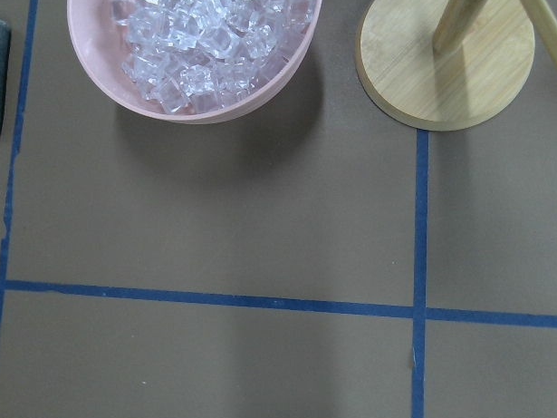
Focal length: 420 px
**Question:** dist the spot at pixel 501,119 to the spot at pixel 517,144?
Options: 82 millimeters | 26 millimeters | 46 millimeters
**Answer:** 26 millimeters

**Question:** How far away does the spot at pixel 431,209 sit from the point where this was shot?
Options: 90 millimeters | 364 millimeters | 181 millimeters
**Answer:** 364 millimeters

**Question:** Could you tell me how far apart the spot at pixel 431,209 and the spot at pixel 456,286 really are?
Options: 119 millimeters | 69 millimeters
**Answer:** 69 millimeters

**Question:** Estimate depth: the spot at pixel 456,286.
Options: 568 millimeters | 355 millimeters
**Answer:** 355 millimeters

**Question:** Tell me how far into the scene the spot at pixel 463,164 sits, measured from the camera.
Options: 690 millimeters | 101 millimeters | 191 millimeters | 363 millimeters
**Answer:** 363 millimeters

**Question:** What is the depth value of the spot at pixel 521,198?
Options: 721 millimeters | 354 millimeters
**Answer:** 354 millimeters

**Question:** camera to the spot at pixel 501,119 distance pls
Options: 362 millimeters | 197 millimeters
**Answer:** 362 millimeters

